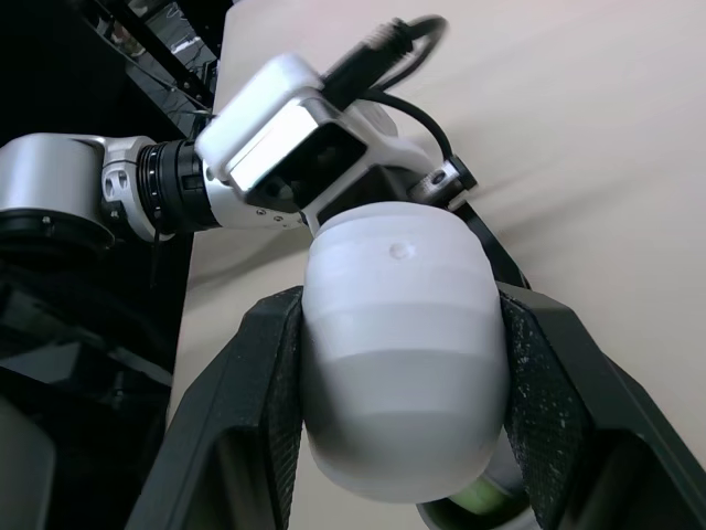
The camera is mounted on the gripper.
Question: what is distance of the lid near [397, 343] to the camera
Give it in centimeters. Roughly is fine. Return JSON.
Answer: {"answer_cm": 7}

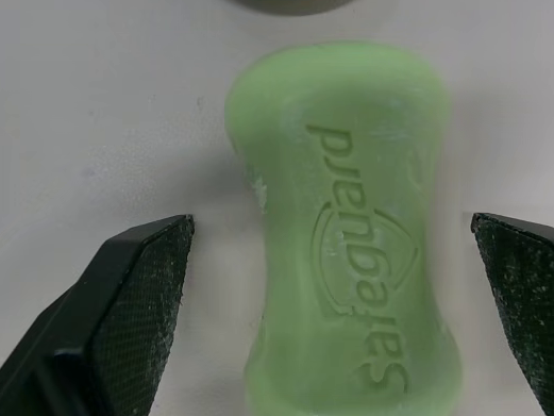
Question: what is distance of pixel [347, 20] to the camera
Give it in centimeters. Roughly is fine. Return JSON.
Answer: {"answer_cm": 10}

